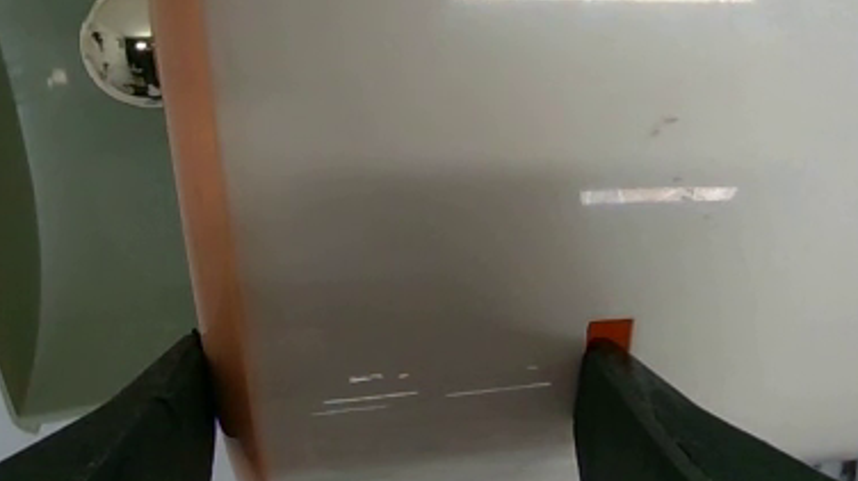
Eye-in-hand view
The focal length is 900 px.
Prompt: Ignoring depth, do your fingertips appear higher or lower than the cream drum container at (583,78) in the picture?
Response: In the picture, the fingertips appear lower than the cream drum container at (583,78).

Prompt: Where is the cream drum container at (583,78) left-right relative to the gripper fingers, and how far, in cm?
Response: 2.4 cm right.

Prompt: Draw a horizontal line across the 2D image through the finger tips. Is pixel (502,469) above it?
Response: No.

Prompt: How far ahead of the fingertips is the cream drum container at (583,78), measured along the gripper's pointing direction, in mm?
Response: 9 mm along the approach axis.

